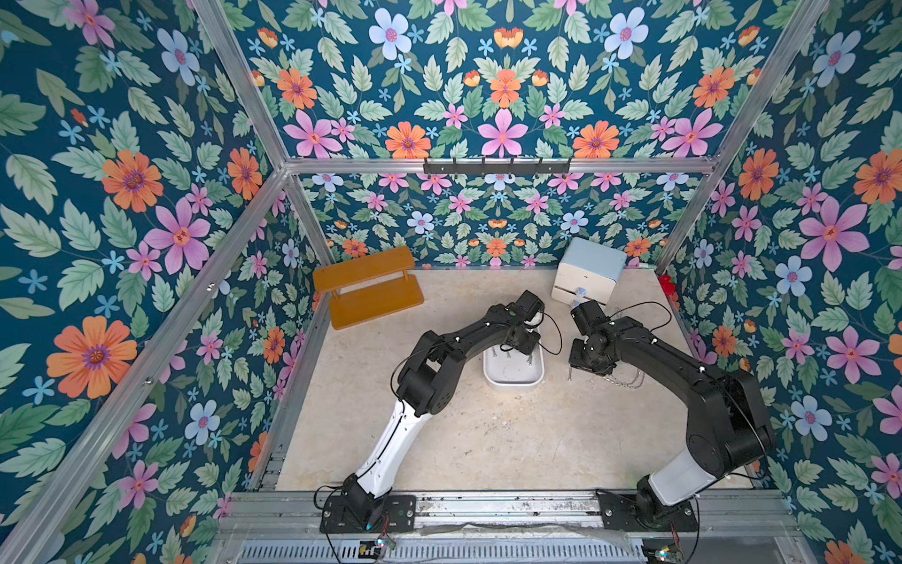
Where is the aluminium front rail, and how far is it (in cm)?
(754, 525), 74.9 cm
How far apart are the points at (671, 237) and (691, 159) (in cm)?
27.8
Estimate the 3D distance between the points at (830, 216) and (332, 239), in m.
1.29
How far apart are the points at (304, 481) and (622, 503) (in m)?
0.72
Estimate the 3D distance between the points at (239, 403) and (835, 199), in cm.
133.3
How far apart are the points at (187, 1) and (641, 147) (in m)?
1.05
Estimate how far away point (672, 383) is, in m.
0.54
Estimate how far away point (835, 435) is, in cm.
66.5
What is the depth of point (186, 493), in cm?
66.8
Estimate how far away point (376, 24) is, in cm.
71.4
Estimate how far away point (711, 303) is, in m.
1.01
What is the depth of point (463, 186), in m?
1.02
